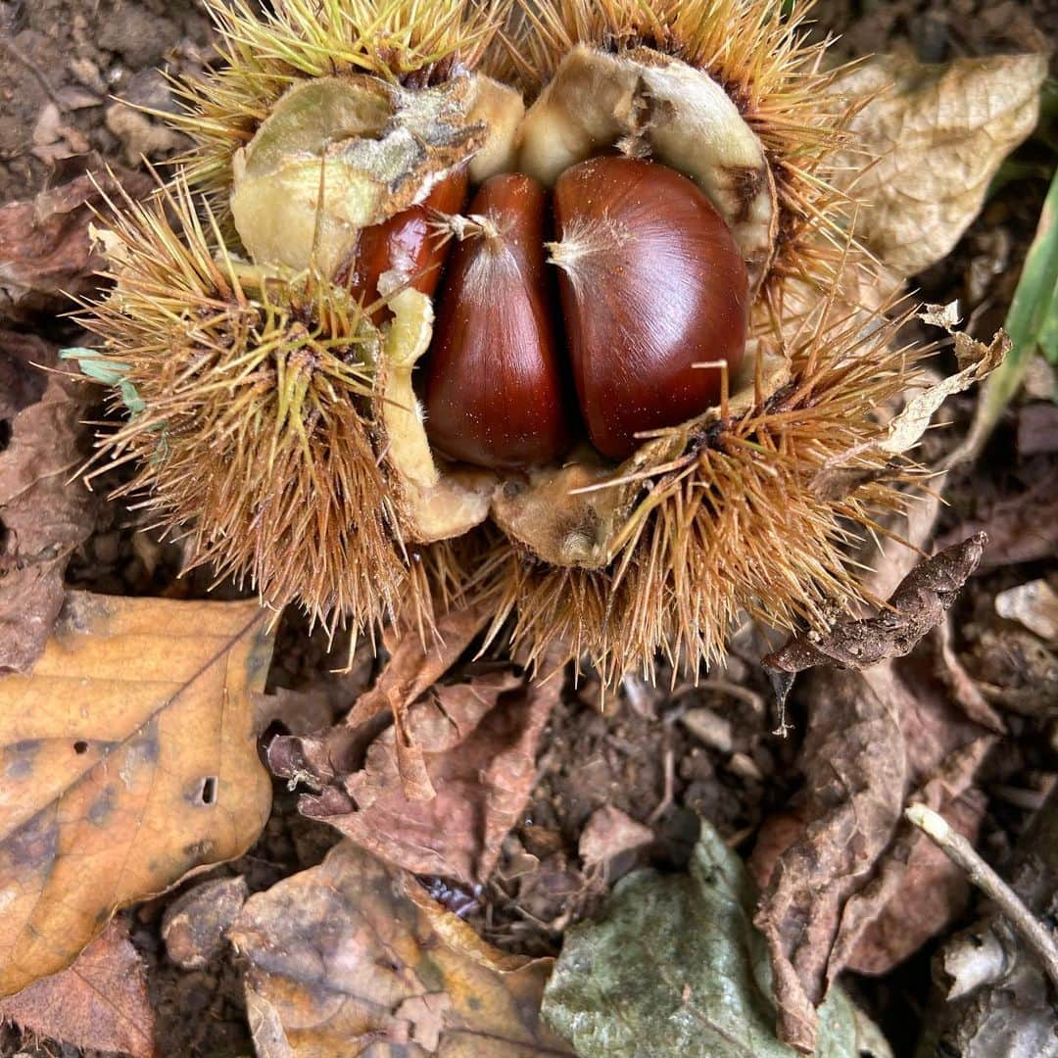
the decaying leaf fragment @ (430, 768) camera depth (cm) = 18.7
spatial distance the yellow leaf @ (931, 146) to the decaying leaf fragment @ (430, 768) (cm) = 9.9
the fallen dry leaf @ (863, 833) → the brown chestnut @ (645, 296) length (cm) = 7.3
estimated depth of the yellow leaf @ (931, 146) (cm) = 19.3
depth to the brown chestnut @ (645, 296) (cm) = 14.9
